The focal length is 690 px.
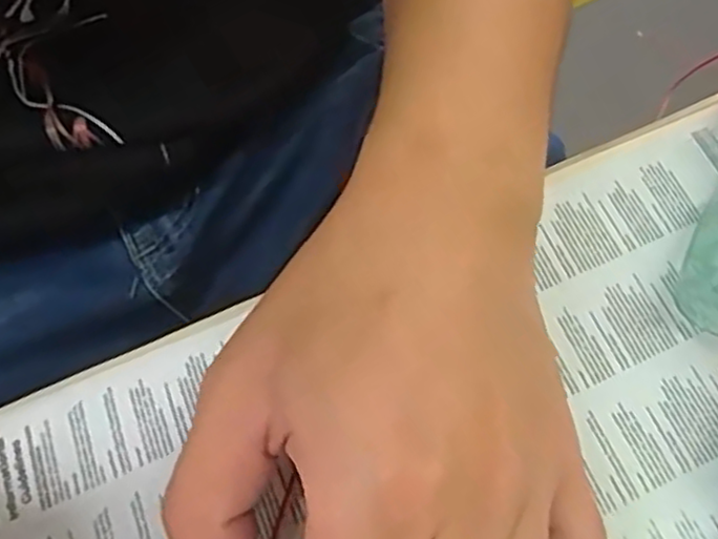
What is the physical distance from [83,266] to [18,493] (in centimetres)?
15.6

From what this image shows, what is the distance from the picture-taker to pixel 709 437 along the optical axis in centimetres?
19.0

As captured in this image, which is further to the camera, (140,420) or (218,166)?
(218,166)

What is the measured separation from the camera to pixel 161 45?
1.188 feet

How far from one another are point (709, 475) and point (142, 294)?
26.7cm

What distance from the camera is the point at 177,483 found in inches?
7.03

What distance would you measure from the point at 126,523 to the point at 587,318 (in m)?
0.15

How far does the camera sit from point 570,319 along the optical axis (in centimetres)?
21.5

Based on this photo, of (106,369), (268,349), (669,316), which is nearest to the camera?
(268,349)

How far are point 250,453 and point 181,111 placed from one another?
0.772 feet

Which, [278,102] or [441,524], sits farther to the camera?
[278,102]

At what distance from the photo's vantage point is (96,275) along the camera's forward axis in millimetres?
357

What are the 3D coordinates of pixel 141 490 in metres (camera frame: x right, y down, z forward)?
(-0.061, 0.064, 0.213)

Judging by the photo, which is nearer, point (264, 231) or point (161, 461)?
point (161, 461)

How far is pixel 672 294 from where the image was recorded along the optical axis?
0.21 metres

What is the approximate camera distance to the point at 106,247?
36.1 centimetres

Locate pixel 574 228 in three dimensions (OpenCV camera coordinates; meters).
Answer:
(0.074, -0.014, 0.228)

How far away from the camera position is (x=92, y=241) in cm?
36.0

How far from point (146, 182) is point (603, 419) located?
0.26m

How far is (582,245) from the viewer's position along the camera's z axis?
225mm

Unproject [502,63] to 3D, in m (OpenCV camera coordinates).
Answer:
(0.045, -0.064, 0.213)

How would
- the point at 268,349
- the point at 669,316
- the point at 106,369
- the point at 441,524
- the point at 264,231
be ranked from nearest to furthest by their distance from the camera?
the point at 441,524 < the point at 268,349 < the point at 669,316 < the point at 106,369 < the point at 264,231

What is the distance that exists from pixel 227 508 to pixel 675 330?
14.0 centimetres
